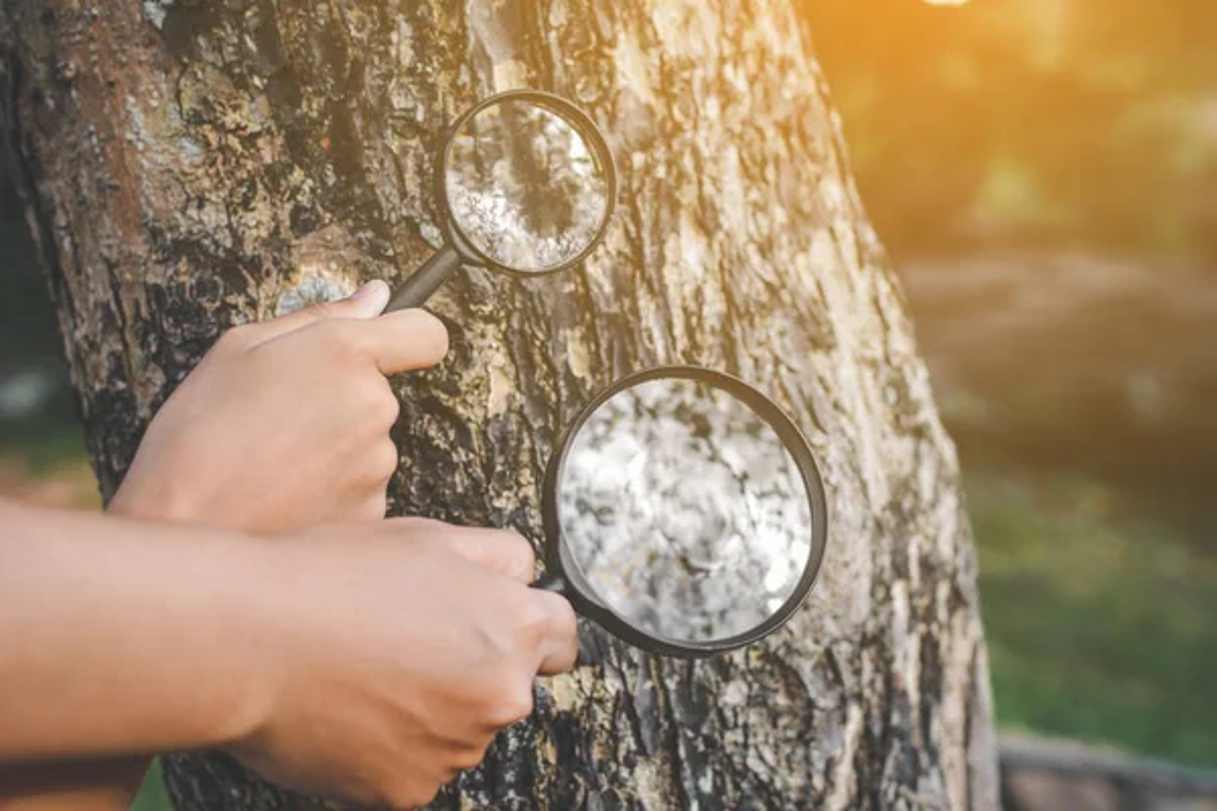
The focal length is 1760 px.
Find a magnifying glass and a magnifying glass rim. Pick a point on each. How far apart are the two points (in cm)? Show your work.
Magnifying glass: pixel (684, 513), depth: about 58.0 cm
Magnifying glass rim: pixel (581, 580), depth: about 54.9 cm
Difference across the image: about 3.9 cm
Depth difference = 58.0 - 54.9 = 3.1 cm
Distance = sqrt(difference across the image^2 + depth difference^2) = sqrt(3.9^2 + 3.1^2) = 5.0 cm
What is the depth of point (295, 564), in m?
0.47
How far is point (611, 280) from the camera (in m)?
0.59
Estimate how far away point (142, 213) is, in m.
0.57
